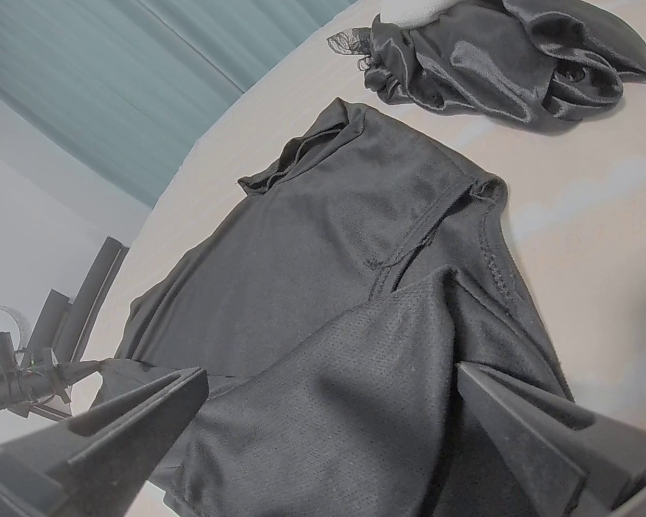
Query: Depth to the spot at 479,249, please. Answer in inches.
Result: ~4.2 inches
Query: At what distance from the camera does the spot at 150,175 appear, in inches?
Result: ~78.8 inches
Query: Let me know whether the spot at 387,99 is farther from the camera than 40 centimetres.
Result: no
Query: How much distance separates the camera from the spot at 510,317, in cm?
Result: ~8.9 centimetres
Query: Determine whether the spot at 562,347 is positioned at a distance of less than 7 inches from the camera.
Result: yes
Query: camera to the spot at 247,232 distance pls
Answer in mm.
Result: ~265 millimetres
